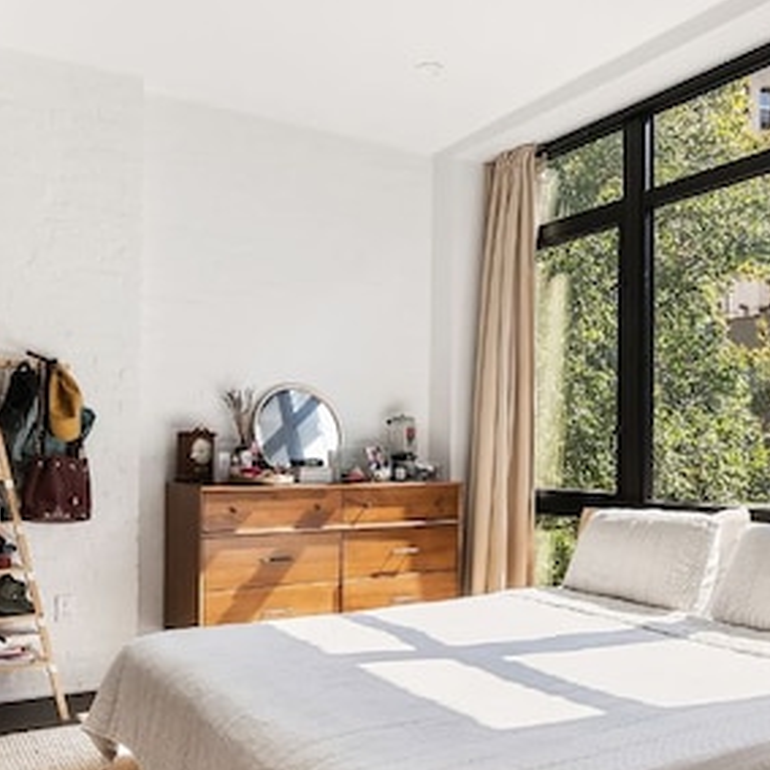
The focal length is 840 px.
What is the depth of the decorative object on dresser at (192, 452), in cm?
407.4
